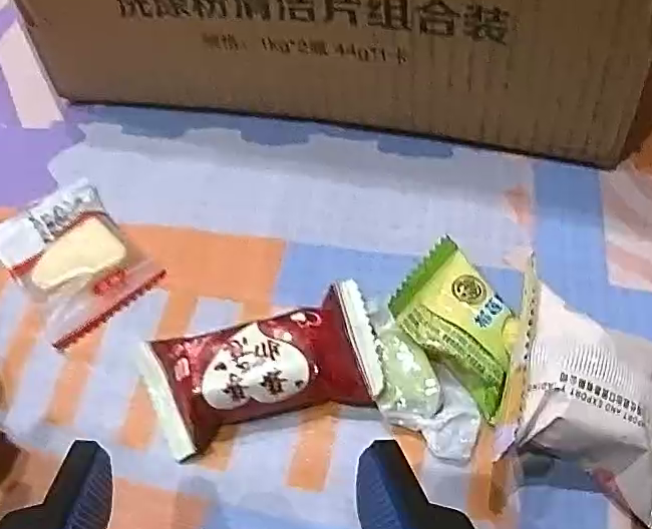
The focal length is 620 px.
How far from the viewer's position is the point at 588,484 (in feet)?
0.479

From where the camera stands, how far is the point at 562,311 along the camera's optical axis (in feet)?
0.465

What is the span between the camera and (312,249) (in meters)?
0.197

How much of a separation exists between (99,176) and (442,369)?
14.8 centimetres

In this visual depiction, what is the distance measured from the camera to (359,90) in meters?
0.209

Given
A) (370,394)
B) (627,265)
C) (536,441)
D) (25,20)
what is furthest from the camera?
(25,20)

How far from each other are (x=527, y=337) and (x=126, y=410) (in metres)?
0.111

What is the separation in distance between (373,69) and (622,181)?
97mm

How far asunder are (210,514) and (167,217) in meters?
0.104

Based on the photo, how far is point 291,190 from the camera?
0.697ft

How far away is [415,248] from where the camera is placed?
19.4 cm

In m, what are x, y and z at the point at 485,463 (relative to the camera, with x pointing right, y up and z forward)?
(0.043, -0.051, 0.152)

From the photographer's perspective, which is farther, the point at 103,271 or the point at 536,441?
the point at 103,271

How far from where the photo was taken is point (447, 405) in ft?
0.518

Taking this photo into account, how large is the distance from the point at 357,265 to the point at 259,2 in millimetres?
90

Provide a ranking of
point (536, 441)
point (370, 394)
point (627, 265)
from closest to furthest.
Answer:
point (536, 441) < point (370, 394) < point (627, 265)

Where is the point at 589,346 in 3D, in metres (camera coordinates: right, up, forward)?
(0.062, -0.018, 0.135)

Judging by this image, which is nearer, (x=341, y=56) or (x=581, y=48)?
(x=581, y=48)

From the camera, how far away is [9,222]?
202 mm

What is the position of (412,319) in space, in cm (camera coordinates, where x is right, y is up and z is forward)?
(2.3, -1.4, 16.0)

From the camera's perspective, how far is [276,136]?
0.750 ft

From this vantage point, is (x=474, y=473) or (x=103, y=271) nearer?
(x=474, y=473)

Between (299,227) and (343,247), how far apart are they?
0.056 feet
